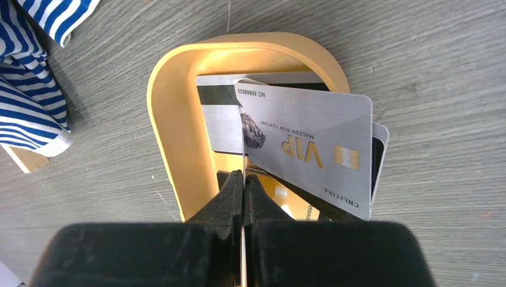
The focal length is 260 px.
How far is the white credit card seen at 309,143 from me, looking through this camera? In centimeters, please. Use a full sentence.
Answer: The depth of the white credit card seen at 309,143 is 11.3 centimeters.
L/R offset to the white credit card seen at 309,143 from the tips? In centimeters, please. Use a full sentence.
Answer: The horizontal offset in the image from the tool tip to the white credit card seen at 309,143 is 2.9 centimeters to the right.
